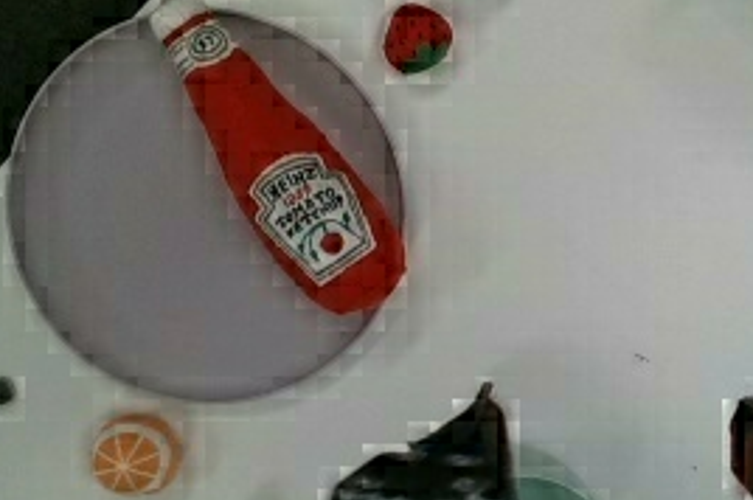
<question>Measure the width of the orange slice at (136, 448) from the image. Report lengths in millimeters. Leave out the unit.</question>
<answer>56</answer>
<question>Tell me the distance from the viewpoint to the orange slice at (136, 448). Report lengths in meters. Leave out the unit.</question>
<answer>0.563</answer>
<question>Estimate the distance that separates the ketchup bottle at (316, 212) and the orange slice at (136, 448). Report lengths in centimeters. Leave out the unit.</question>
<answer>19.9</answer>
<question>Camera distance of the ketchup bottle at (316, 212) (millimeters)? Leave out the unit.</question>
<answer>517</answer>
